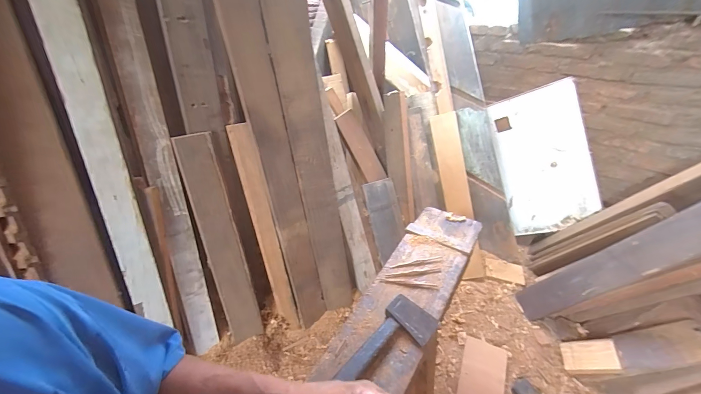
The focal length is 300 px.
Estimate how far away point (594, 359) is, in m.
1.075
